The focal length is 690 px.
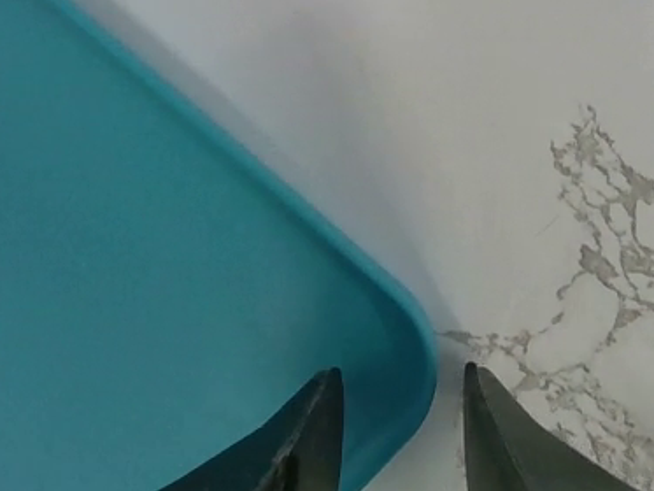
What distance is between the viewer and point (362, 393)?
0.154m

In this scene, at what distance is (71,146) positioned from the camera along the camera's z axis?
157 millimetres

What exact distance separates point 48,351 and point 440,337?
0.304 ft

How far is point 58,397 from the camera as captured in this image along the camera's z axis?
170mm

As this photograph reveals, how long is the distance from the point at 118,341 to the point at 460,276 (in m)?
0.080

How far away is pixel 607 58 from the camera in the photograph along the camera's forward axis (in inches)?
5.11

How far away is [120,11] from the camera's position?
0.150 m

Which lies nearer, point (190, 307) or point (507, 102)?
point (507, 102)

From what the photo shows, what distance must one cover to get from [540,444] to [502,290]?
53mm

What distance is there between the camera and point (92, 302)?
0.163 m

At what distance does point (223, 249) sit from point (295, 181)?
2.2 cm

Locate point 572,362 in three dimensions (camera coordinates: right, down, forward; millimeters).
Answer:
(53, 25, 142)

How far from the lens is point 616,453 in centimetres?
14.4

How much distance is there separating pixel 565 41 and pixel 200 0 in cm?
7.3

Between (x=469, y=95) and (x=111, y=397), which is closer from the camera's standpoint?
(x=469, y=95)

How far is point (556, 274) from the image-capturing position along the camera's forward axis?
0.140 metres

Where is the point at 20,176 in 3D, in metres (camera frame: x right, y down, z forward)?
(-0.067, -0.015, 0.161)

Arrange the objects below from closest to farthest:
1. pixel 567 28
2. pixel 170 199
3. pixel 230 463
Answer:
pixel 230 463, pixel 567 28, pixel 170 199

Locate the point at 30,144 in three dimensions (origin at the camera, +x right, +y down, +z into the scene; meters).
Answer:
(-0.064, -0.021, 0.159)

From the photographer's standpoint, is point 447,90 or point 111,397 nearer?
point 447,90

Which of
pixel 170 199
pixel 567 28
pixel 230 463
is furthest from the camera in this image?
pixel 170 199

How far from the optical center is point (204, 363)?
0.160m

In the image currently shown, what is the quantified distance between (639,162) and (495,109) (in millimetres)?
31
